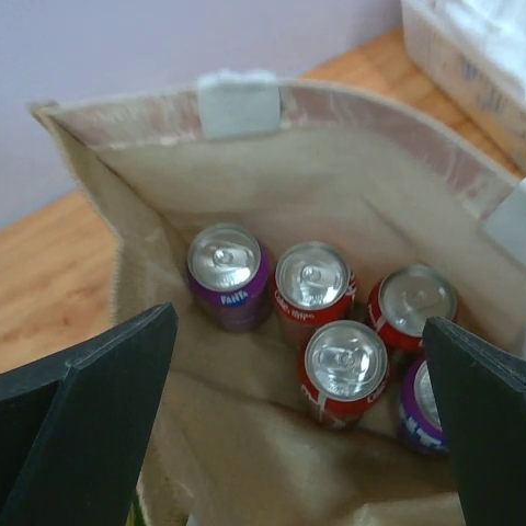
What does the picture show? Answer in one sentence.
The picture shows a gripper's dark fingers over an open tan bag with red and purple soda cans inside.
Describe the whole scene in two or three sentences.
An open tan bag holding five drink cans, some red and some purple, sits on a wooden surface near a pale wall. Two dark gripper fingers reach in from the lower left and lower right. Part of a whitish container is visible in the upper right corner.
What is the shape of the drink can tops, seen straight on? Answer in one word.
Circular
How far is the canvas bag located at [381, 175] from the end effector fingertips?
My estimate: 0.124 m.
